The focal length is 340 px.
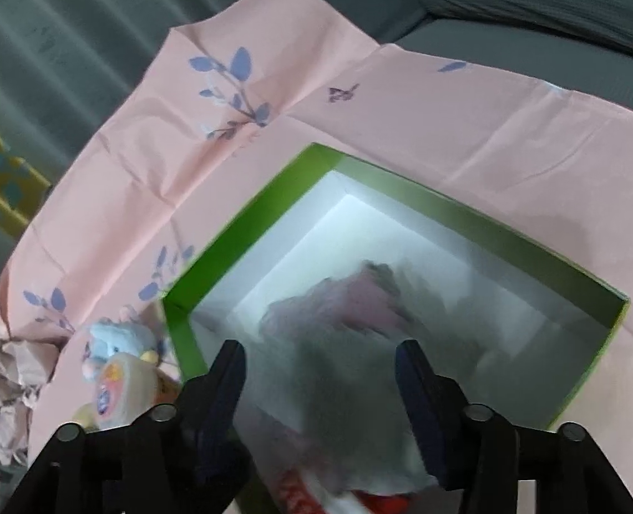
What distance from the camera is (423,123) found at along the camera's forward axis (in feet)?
1.166

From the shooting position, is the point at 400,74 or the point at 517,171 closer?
the point at 517,171

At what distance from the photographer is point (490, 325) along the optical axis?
19.6cm

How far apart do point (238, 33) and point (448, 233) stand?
510 mm

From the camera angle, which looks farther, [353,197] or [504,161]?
[353,197]

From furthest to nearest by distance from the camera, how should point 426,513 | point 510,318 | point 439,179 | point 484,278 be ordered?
point 439,179, point 484,278, point 510,318, point 426,513

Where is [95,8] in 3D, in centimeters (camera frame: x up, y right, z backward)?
(70.2, -62.7, -62.0)

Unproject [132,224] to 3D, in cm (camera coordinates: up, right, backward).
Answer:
(6.1, -33.9, -56.7)

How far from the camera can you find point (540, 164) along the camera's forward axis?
24.7 cm

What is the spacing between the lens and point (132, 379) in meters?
0.199

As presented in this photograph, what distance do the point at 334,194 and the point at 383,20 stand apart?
467 millimetres

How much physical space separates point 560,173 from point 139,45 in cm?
105.4

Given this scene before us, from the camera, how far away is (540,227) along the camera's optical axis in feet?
0.722

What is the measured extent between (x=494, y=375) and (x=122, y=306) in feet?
1.690

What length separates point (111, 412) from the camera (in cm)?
18.8

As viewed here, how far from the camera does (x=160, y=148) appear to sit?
53.6 centimetres

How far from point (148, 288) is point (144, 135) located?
0.275m

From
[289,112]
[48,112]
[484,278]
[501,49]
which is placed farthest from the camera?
[48,112]

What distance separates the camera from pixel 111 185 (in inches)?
20.90

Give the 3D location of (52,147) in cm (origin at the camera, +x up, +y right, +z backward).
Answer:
(33.1, -79.9, -76.9)

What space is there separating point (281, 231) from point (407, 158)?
0.150m

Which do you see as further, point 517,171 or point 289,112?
point 289,112

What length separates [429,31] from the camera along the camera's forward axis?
1.661 ft
